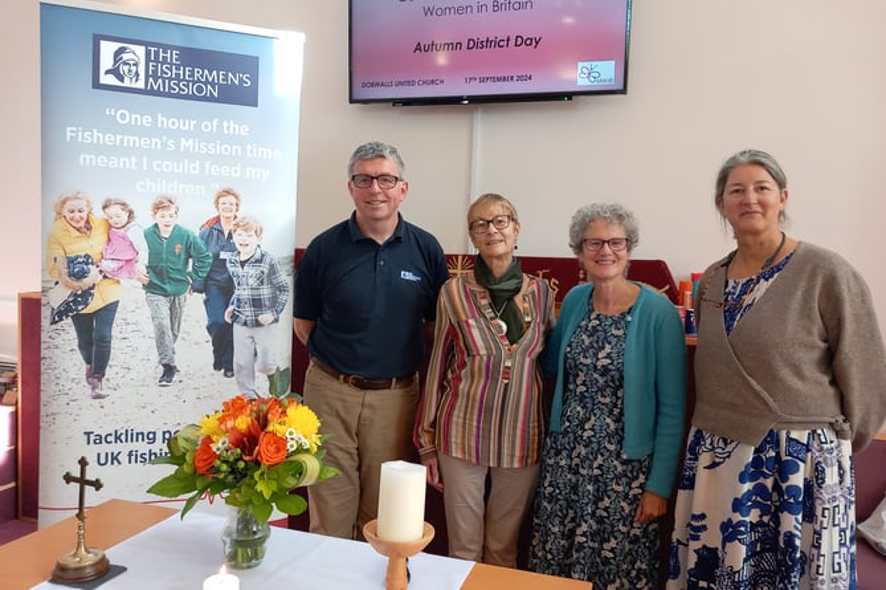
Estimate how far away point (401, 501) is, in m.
0.995
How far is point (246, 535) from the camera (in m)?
1.316
